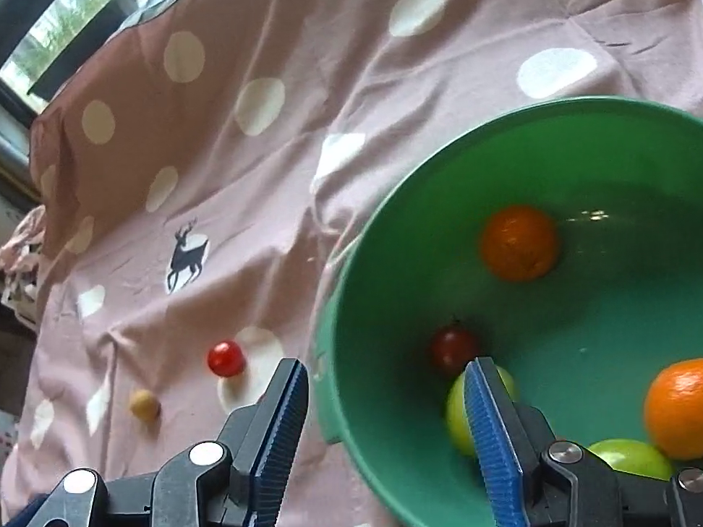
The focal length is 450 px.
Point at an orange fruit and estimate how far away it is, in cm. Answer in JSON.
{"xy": [696, 403], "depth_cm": 13.8}
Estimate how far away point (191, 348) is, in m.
0.345
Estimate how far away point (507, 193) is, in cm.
23.7
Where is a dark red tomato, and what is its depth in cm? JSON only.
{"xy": [455, 347], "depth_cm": 22.6}
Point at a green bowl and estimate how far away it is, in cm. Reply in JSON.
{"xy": [688, 249], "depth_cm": 19.7}
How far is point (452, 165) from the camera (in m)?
0.224
